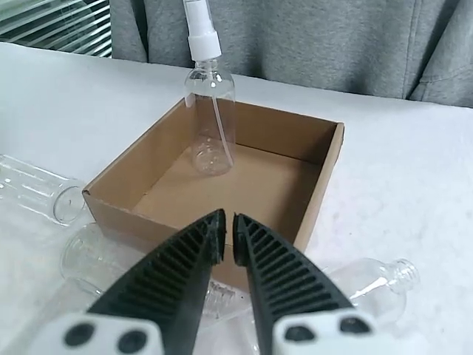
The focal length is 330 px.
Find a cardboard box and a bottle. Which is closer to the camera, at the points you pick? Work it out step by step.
Cardboard box: at (281, 133), depth ≈ 30.6 cm
Bottle: at (210, 118), depth ≈ 27.8 cm
Depths: 27.8 < 30.6
Answer: bottle
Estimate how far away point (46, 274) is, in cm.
23.5
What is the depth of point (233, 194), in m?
0.291
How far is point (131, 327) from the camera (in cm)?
7.3
